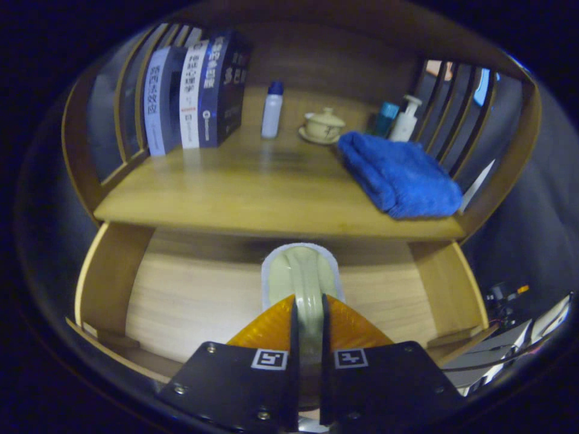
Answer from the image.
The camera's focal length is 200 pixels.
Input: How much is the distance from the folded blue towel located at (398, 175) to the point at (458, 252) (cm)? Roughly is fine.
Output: Roughly 17 centimetres in a straight line.
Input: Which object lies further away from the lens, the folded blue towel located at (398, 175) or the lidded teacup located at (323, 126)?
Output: The lidded teacup lies farther out.
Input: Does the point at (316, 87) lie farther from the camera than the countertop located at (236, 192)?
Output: yes
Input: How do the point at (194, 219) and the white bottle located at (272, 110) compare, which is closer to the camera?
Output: The nearer one is the point at (194, 219).
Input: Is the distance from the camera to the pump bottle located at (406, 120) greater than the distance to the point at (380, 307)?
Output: yes
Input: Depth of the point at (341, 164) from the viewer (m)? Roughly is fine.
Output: I'd estimate 0.31 metres.
